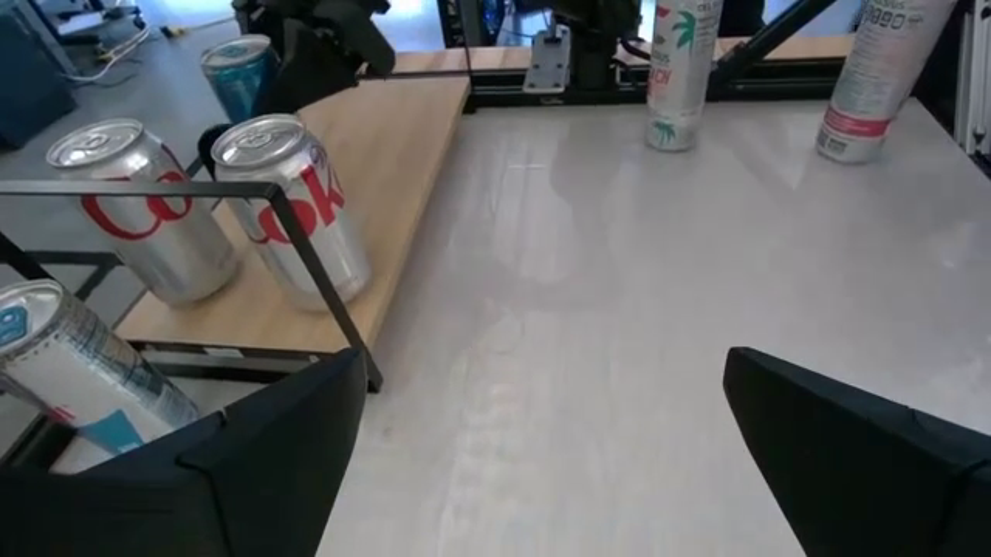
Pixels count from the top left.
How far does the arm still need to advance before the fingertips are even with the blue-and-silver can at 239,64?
31.8 centimeters.

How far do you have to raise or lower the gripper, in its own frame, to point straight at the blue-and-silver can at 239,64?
About 8.3 centimeters up.

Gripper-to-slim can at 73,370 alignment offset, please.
23.7 centimeters left and 7.8 centimeters down, roughly.

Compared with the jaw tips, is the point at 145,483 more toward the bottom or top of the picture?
The point at 145,483 is nearer the bottom of the picture than the jaw tips.

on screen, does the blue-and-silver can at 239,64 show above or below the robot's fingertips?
In the photo, the blue-and-silver can at 239,64 is above the robot's fingertips.

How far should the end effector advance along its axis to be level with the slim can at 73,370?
About 13.4 centimeters, forward only.

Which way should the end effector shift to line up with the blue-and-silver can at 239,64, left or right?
The answer is left.

